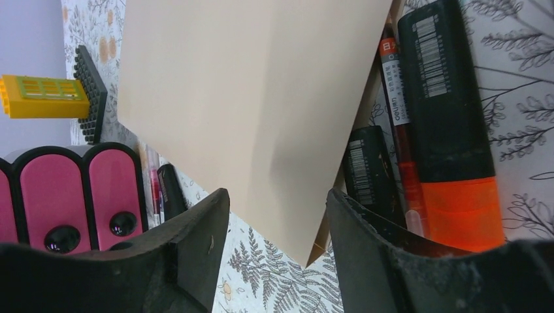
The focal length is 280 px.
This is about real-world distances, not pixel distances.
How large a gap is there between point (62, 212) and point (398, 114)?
1.130 feet

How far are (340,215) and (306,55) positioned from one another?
0.09 metres

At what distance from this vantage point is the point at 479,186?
0.347 feet

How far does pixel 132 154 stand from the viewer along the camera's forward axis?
14.08 inches

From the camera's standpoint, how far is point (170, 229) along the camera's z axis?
0.09 meters

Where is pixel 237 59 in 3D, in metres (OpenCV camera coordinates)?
(-0.029, -0.069, 0.195)

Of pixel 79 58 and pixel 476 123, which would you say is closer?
pixel 476 123

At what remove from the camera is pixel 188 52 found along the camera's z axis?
234 millimetres

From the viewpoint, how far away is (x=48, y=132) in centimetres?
63.0

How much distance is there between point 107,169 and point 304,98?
0.931ft

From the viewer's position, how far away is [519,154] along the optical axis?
0.11 metres

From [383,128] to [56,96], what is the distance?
19.47 inches

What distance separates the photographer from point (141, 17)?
0.937ft

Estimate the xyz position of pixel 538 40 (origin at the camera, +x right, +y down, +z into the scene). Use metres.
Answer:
(0.094, -0.043, 0.102)

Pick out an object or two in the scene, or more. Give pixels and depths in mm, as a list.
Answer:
- orange highlighter [451,130]: 111 mm

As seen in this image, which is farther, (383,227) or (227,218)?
(227,218)

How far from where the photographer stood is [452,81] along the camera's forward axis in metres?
0.11

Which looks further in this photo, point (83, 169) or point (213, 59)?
point (83, 169)
